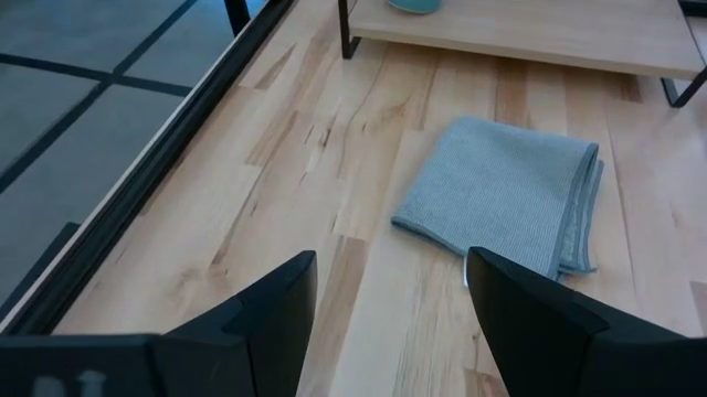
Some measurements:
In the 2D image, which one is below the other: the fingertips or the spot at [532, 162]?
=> The fingertips.
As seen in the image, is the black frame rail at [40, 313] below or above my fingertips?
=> Below.
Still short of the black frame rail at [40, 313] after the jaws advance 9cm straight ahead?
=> Yes.
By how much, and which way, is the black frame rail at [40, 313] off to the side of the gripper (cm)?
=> left 26.0
